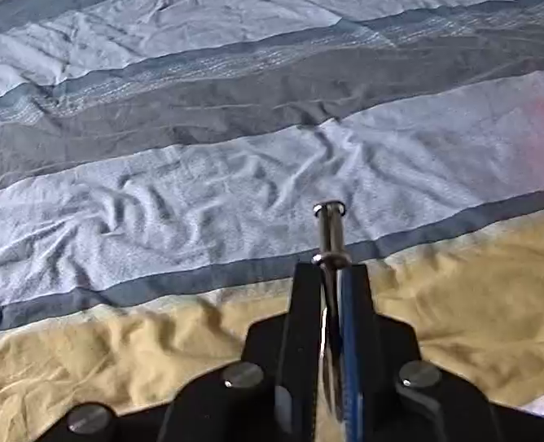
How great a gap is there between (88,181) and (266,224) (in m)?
0.21

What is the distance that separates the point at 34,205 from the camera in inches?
19.40

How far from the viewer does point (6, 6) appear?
1079mm

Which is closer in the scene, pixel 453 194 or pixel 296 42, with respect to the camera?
pixel 453 194

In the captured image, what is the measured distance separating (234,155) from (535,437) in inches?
18.53

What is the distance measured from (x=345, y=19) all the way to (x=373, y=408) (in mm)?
743

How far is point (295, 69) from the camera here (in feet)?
2.08

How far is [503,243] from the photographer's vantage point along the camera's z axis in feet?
1.27

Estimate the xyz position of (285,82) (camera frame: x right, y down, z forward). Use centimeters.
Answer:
(1.6, -17.3, 61.2)

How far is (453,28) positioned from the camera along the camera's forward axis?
26.37 inches

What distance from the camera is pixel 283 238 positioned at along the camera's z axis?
433 millimetres

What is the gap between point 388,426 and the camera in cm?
7.5

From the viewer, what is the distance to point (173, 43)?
2.449ft

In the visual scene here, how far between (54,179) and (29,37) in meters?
0.51

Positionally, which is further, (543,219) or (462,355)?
(543,219)

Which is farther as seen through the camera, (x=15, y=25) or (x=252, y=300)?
(x=15, y=25)

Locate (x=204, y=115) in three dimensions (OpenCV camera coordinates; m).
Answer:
(-0.080, -0.122, 0.575)
